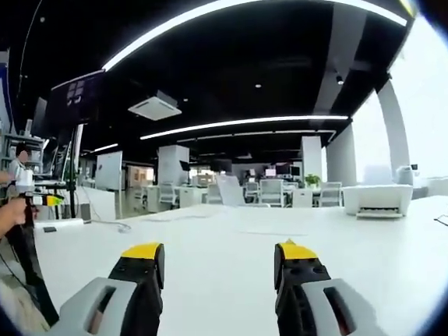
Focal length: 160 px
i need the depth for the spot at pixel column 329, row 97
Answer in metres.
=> approximately 2.88 m
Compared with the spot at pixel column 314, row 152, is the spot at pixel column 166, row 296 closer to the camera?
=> yes
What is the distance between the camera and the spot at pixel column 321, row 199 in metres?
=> approximately 2.69 m
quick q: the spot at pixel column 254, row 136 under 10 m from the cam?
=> yes
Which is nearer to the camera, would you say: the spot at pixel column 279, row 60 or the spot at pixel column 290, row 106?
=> the spot at pixel column 279, row 60
